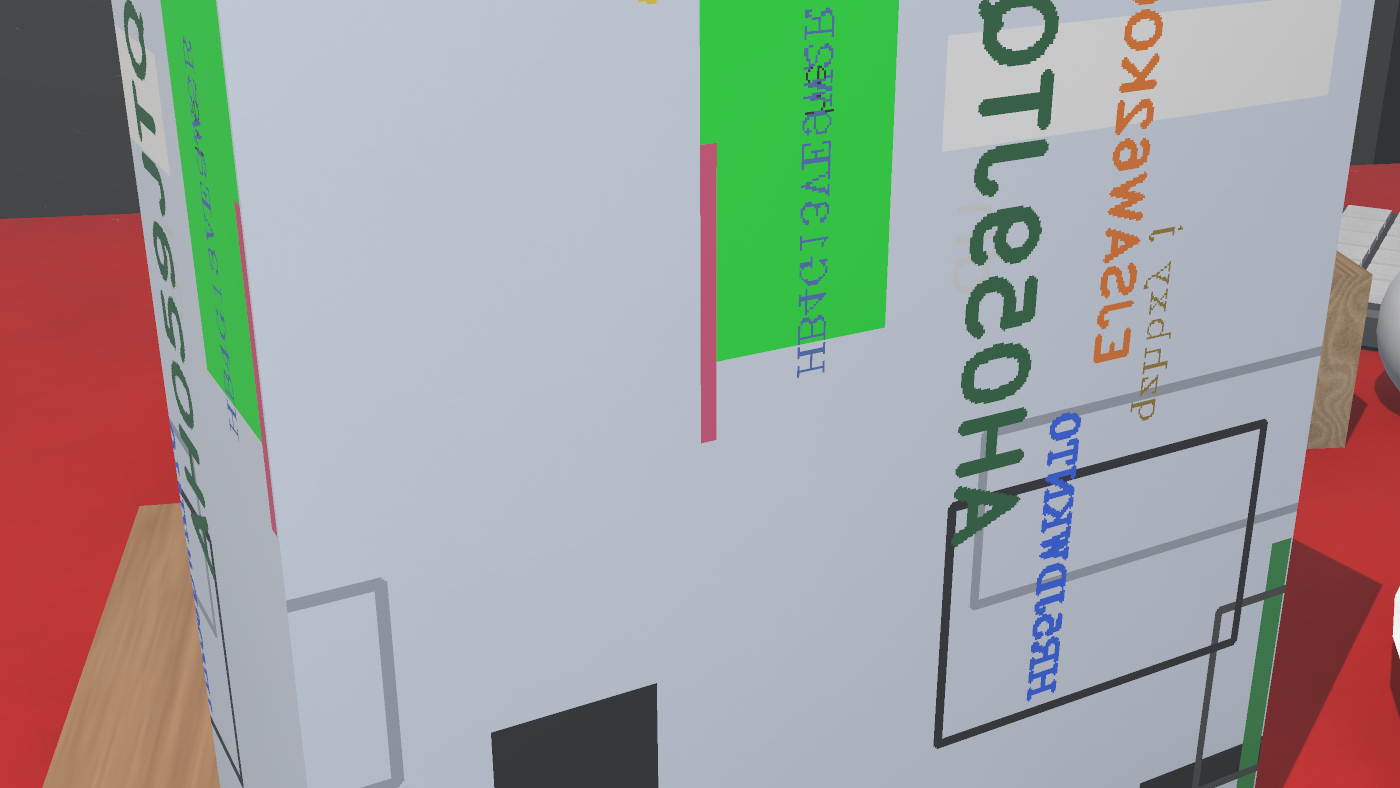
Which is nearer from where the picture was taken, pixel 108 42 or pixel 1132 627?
pixel 1132 627

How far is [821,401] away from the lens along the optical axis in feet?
0.686

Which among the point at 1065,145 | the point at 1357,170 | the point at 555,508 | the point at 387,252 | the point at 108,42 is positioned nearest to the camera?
the point at 387,252

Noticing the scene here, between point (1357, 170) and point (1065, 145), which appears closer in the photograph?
point (1065, 145)

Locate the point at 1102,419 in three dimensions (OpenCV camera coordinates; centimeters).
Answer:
(5.9, 0.4, 23.6)

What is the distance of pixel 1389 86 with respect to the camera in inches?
147.03

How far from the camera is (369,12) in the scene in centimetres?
16.4

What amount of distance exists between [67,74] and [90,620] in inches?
24.50

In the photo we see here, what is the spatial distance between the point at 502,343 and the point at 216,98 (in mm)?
41

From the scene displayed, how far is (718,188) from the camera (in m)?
0.191

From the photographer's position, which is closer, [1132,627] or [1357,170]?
[1132,627]

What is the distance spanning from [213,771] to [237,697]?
0.053 metres

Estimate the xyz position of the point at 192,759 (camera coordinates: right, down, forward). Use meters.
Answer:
(-0.085, 0.061, 0.272)

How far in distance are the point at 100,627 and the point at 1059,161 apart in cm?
20.5

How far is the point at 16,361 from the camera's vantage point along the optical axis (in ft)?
1.747

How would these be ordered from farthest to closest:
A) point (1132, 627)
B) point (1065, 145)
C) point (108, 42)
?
point (108, 42) → point (1132, 627) → point (1065, 145)

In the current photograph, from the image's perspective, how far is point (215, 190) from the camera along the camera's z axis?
0.173m

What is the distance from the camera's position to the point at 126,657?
30.2cm

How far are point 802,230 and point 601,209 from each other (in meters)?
0.028

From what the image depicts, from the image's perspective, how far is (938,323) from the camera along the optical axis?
0.703 ft

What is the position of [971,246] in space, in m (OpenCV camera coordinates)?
(0.036, -0.019, 0.213)

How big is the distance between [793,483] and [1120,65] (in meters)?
0.070

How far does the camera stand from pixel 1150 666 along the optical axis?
0.260m
